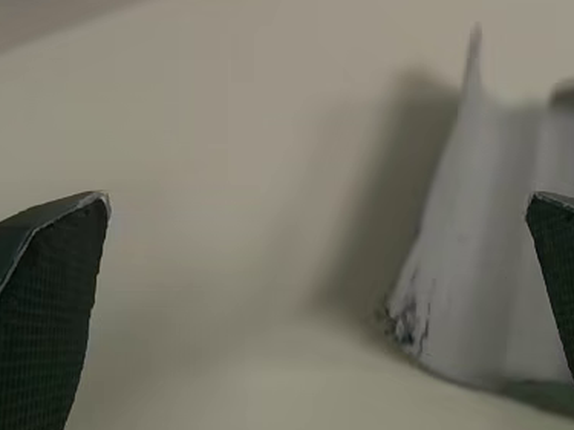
**Is pixel (x=507, y=398) more distant from the camera than 10 centimeters? Write 1 for yes and 0 for no.**
1

**How far does the camera sit from pixel (x=470, y=392) in centimetres? Just the number.**
22.9

**What's the z-distance of pixel (x=384, y=95) from the camera in centimetres? Just the number.**
31.8

**What's the range from the camera to pixel (x=481, y=387) in centimetres? Just the number.**
22.9

**If you stretched a string from pixel (x=384, y=95) straight to pixel (x=481, y=387), how long would it be in centimetres? Just the number.**
15.6

**How far apart are pixel (x=507, y=398) and pixel (x=331, y=221) in real space, point to point in centimetres? Just the number.**
9.9

